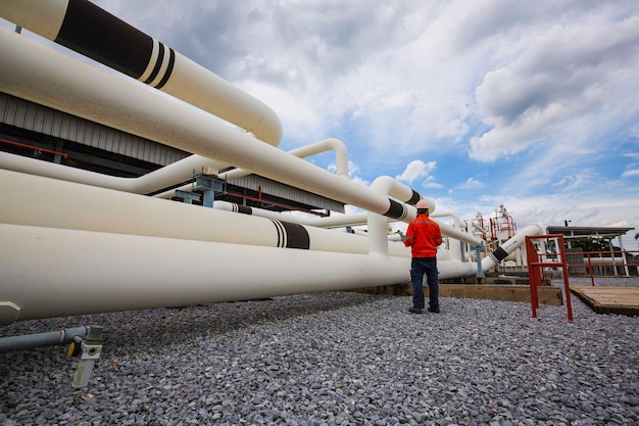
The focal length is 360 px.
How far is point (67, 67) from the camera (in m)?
2.741
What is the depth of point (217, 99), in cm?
450.3
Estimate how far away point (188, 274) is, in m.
3.377
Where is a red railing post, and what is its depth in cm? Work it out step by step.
Position in the image: (566, 280)
Edges: (560, 235), (571, 320)
Size in pixels = sqrt((571 - 560)^2 + (320 - 235)^2) = 86 px
Real size: about 102.3 cm
Distance from the camera = focal length * real size / size in pixels = 360 * 102.3 / 86 = 428.2 cm
